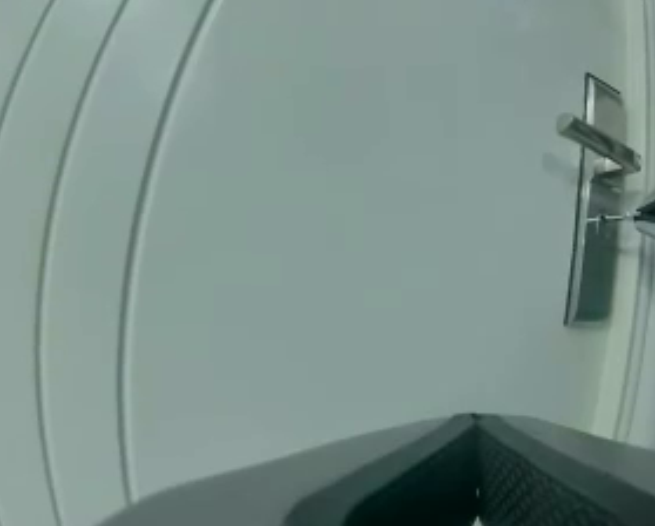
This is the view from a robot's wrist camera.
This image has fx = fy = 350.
1. Tell me the distance from the camera to point (578, 52). (in inches)
13
2. Tell me how far into the scene point (583, 8) sits, measured from the camera. (in inches)
13
3. Can you estimate how far point (578, 52) is from point (395, 83), in inches?
11
4. Less than 30 in from the camera: is that where point (395, 83) is?
yes
5. How far is point (247, 433) located from point (235, 294), in inches?
5
6. Is the gap between the camera and point (156, 257) smaller than 18 in?
yes
